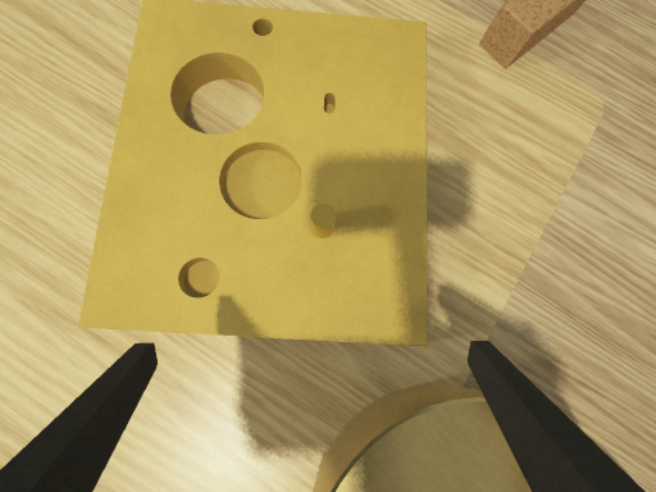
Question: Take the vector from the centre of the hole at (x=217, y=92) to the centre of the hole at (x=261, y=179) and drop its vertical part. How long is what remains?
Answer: approximately 4.8 cm

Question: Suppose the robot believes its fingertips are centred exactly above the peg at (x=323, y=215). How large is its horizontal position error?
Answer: approximately 5.0 cm

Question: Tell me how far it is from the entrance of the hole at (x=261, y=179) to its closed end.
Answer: approximately 0.8 cm

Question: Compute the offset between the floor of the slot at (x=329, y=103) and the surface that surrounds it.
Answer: approximately 0.9 cm

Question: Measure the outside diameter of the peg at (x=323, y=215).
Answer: approximately 1.0 cm

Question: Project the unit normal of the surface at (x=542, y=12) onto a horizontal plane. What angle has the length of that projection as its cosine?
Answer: approximately 90°

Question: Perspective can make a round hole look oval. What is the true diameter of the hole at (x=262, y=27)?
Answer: approximately 1.0 cm

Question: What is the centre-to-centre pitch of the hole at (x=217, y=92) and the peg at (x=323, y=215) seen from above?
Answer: approximately 8.1 cm

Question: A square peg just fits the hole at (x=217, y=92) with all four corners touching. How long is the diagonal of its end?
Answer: approximately 4.3 cm

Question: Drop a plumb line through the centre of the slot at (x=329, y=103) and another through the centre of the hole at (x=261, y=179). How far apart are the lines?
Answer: approximately 5.0 cm

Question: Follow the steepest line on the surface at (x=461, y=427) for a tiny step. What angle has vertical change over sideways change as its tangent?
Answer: approximately 0°

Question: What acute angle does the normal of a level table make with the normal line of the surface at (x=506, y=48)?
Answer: approximately 90°

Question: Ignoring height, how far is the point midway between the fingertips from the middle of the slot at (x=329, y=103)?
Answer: approximately 11.1 cm

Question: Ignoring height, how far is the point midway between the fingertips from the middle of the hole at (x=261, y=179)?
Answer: approximately 7.5 cm

